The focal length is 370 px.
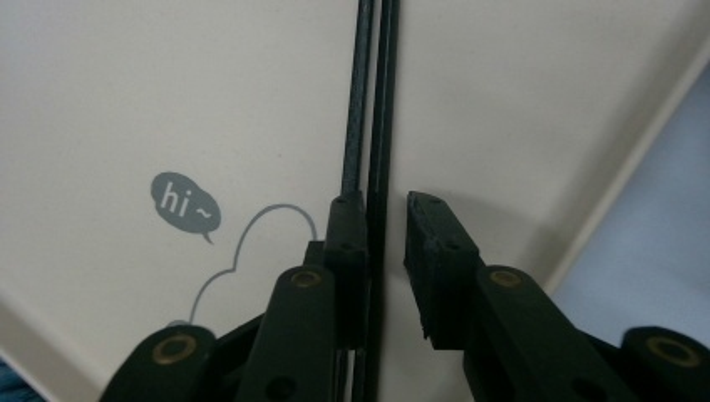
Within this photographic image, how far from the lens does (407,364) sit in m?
0.109

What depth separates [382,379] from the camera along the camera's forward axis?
108 millimetres

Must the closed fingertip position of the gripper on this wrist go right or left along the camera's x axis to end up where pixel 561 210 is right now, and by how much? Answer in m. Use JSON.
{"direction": "right", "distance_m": 0.046}

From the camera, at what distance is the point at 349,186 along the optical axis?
108 millimetres

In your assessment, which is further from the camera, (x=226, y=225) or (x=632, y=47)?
(x=226, y=225)

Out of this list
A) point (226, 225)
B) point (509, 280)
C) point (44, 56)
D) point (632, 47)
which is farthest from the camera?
point (44, 56)

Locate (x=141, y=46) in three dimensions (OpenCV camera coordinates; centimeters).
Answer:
(-8.0, -5.8, 13.6)

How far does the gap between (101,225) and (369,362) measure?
11.6 centimetres

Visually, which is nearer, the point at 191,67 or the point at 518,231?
the point at 518,231

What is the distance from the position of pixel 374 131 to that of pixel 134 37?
0.334 ft

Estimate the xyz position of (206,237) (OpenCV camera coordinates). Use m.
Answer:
(-0.052, 0.013, 0.129)

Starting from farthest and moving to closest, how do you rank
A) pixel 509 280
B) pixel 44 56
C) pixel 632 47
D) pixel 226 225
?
pixel 44 56, pixel 226 225, pixel 632 47, pixel 509 280

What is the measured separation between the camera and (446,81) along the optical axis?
10.6cm

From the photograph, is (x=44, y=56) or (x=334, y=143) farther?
(x=44, y=56)

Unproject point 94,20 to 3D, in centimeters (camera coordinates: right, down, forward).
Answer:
(-10.3, -7.1, 14.3)

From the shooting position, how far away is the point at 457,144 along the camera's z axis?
0.344 ft

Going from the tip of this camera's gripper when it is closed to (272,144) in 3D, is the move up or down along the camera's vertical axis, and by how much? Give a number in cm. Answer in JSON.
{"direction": "up", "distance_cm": 2.5}

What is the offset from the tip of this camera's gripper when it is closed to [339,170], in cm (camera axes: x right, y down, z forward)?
(-1.4, -1.6, 0.3)

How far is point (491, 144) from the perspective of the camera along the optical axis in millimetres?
102

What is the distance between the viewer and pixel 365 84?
0.112 meters

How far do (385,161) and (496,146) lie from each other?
0.103 feet

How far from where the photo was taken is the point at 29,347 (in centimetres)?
14.2

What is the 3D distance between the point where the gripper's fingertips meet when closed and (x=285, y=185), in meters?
0.034

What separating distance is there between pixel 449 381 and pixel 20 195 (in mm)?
185

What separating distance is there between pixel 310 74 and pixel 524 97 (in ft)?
0.213

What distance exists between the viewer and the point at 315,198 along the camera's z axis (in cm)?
11.7

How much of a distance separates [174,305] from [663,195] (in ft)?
0.514
